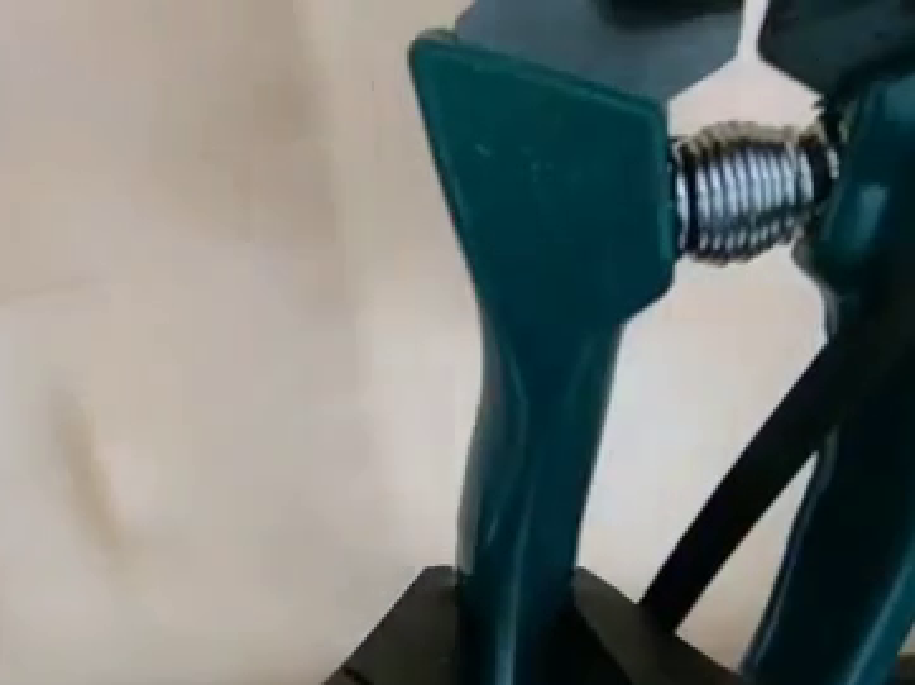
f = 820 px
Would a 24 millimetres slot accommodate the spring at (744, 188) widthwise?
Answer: yes
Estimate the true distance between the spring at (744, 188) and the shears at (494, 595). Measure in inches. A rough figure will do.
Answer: That's roughly 2 inches.
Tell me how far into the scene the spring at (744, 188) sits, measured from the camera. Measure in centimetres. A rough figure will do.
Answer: Approximately 7 centimetres.
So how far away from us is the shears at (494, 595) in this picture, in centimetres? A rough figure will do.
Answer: It's roughly 9 centimetres from the lens.
